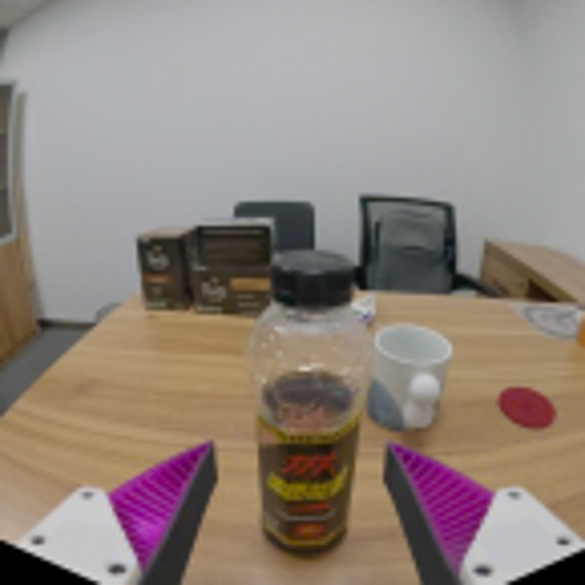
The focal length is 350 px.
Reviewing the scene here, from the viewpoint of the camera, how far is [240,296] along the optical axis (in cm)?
63.3

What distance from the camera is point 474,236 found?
5.806 ft

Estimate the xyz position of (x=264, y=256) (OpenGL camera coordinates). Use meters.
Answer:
(-0.049, 0.063, -0.608)

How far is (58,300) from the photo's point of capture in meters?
2.064

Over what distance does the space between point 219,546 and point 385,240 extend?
125.4cm

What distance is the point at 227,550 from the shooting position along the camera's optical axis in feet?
0.731

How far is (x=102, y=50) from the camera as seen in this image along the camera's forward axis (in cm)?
149.8

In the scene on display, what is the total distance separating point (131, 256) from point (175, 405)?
177.7cm

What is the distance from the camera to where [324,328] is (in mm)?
164

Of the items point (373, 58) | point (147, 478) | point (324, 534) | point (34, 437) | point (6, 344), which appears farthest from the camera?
point (6, 344)

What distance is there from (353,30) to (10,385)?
2.714m

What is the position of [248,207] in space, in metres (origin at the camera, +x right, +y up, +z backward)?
(-0.205, 0.391, -1.584)

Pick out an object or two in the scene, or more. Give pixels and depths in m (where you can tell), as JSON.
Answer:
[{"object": "lidded glass jar", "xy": [312, 425]}, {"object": "chairs", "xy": [405, 252], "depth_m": 1.300}, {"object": "table", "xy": [94, 413], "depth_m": 0.371}, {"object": "white mug", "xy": [409, 373], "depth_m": 0.332}]

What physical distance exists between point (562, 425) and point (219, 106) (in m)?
1.885

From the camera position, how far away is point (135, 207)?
184.0 centimetres

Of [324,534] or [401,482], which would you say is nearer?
[401,482]

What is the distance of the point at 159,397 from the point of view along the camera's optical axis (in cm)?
41.2

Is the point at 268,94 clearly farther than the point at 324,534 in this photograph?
Yes
